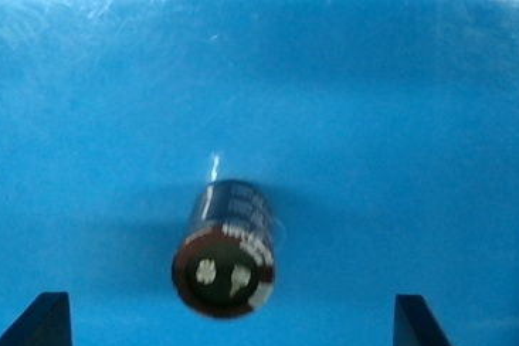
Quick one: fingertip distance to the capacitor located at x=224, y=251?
Distance is 2.4 centimeters.
